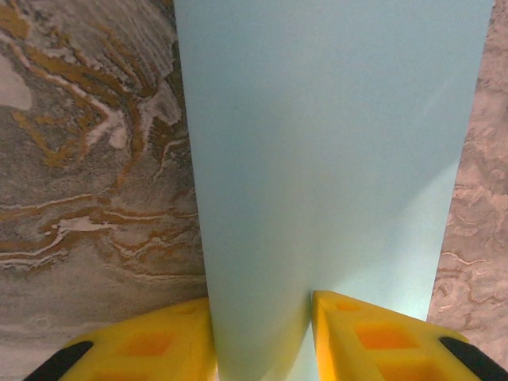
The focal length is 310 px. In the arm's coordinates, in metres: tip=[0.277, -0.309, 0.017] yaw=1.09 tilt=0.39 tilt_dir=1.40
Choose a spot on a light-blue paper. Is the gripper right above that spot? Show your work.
Light-blue paper: at (329, 106)
Where the gripper would land: (262, 308)
Gap right in the image ≈ 0.018 m
Gap up in the image ≈ 0.058 m
Image right, in the arm's axes = (cos(yaw), sin(yaw)) = (cos(1.09), sin(1.09)) = (0.462, 0.887)
Image up, in the arm's axes = (-sin(yaw), cos(yaw)) = (-0.887, 0.462)
Move = gap right × image right + gap up × image up = 0.018 × (0.462, 0.887) + 0.058 × (-0.887, 0.462) = (-0.043, 0.043) m
Goal = tip + move = (0.277, -0.309) + (-0.043, 0.043) = (0.234, -0.266) m
Length of the move = √((-0.043)² + 0.043²) = 0.061 m
Lined up (within 0.02 m)? 0.061 ≥ 0.02, so no
